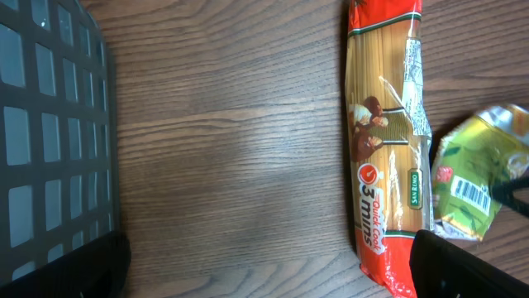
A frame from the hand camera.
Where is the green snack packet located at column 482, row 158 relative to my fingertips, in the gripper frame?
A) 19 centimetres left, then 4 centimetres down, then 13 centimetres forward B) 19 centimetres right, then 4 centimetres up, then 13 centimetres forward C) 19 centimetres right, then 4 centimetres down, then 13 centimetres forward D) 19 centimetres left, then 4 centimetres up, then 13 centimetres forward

C) 19 centimetres right, then 4 centimetres down, then 13 centimetres forward

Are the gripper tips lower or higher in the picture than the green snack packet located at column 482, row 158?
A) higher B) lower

B) lower

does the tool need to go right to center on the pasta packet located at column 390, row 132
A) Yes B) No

A) Yes

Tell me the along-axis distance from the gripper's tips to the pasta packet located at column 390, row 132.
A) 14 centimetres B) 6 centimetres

A) 14 centimetres

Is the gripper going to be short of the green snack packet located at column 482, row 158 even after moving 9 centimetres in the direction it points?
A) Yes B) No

A) Yes

